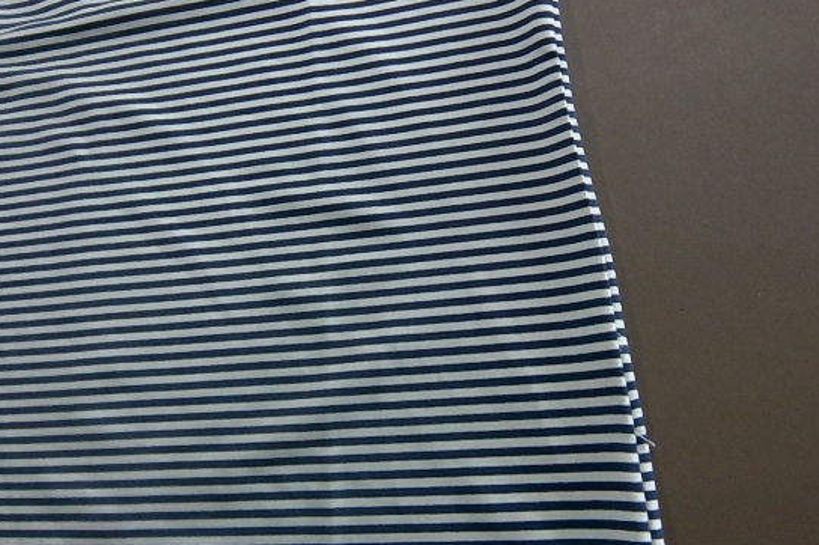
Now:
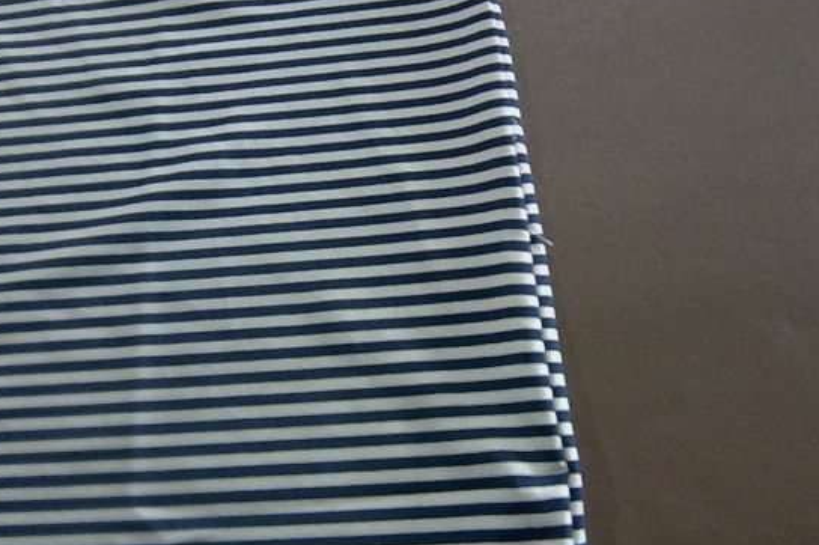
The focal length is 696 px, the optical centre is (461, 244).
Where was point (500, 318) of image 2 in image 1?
[615, 509]
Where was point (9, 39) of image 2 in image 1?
[201, 246]
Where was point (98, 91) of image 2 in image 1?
[277, 295]
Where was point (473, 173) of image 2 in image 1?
[586, 379]
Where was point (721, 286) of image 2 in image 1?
[796, 482]
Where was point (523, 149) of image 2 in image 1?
[627, 358]
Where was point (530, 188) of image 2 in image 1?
[635, 394]
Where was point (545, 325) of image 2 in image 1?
[651, 517]
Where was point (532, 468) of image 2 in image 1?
out of view
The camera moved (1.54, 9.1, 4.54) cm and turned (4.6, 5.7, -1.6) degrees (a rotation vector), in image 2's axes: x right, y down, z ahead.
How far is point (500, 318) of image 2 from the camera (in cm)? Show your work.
Same point in image 1: (615, 509)
Lens distortion: small
Without the rotation = (615, 509) rotated by (-4.6, -5.7, 1.6) degrees = (539, 573)
Parallax in y = 573 − 318 = 255 px
Pixels from centre = 573 − 244 = 329 px
Depth = (focal length × move down − pixels from centre × move ahead) / parallax = (696 × 9.1 − 329 × 4.54) / 255 = (6333.6 − 1493.66) / 255 = 4839.94 / 255 = 19.0 cm
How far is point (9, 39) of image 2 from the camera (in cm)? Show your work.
Same point in image 1: (201, 246)
Lens distortion: small
Without the rotation = (201, 246) rotated by (-4.6, -5.7, 1.6) degrees = (117, 295)
Parallax in y = 295 − 39 = 256 px
Pixels from centre = 295 − 244 = 51 px
Depth = (focal length × move down − pixels from centre × move ahead) / parallax = (696 × 9.1 − 51 × 4.54) / 256 = (6333.6 − 231.54) / 256 = 6102.06 / 256 = 23.8 cm
